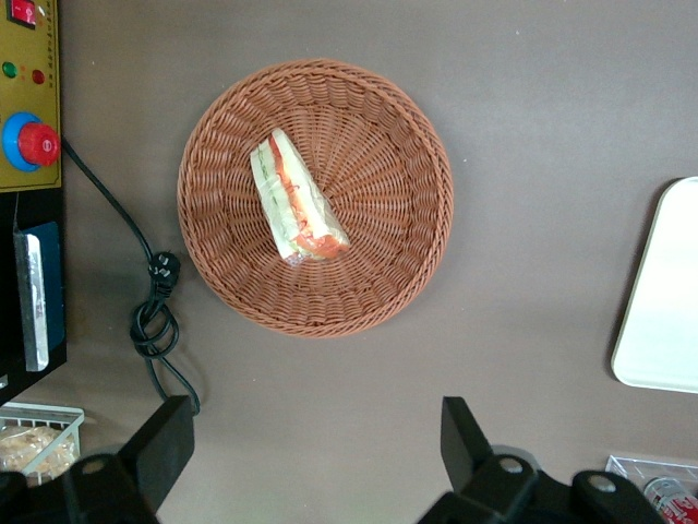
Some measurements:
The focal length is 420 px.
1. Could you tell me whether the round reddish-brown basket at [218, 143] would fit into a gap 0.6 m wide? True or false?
True.
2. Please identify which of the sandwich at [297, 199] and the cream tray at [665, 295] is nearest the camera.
The sandwich.
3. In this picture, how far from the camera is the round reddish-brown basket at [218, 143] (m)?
About 0.457 m.
